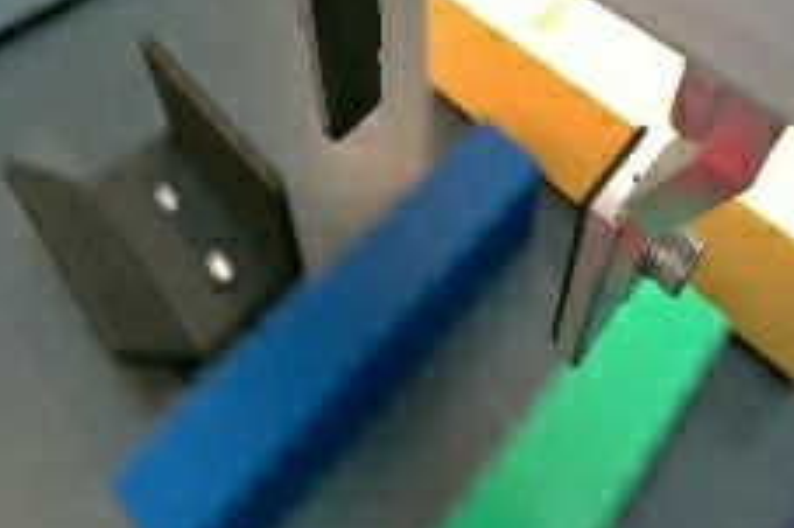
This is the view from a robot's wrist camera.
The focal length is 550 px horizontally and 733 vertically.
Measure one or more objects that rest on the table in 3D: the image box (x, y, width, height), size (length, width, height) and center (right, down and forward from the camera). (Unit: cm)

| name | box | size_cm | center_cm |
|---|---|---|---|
| black metal bracket | [7, 38, 294, 329] | [11.8, 8.6, 4.8] | [-11.7, -1.0, 27.0] |

